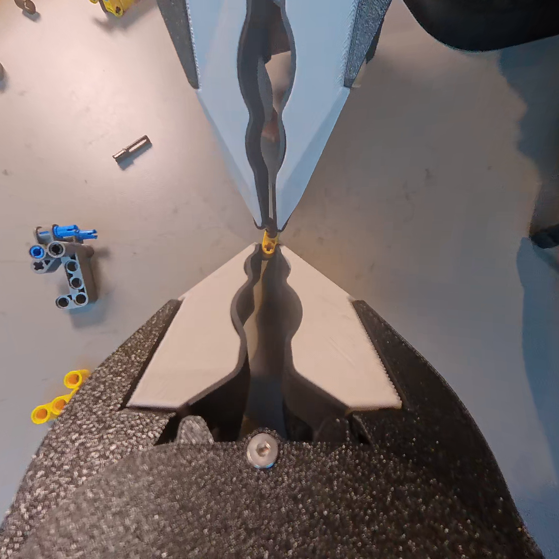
> Give me the depth of the spot at pixel (418, 305).
a: 241mm
b: 157mm
b
> How far is the spot at pixel (92, 166) to the spot at pixel (366, 174)?
a: 75mm
b: 111mm
c: 164mm
c
> Estimate depth: the spot at pixel (92, 166).
a: 154mm
b: 569mm
c: 296mm
a
> How far away does the spot at pixel (366, 174) sit from the point where this was shot?
a: 247mm
b: 504mm
c: 353mm
d: 173mm
d
> I'd like to know the distance between the spot at pixel (122, 403) and the spot at pixel (332, 34).
a: 130mm
b: 280mm
c: 28mm
d: 60mm
a
> Which one is more distant from the lens: the spot at pixel (332, 34) or the spot at pixel (80, 268)?
a: the spot at pixel (332, 34)
b: the spot at pixel (80, 268)
b
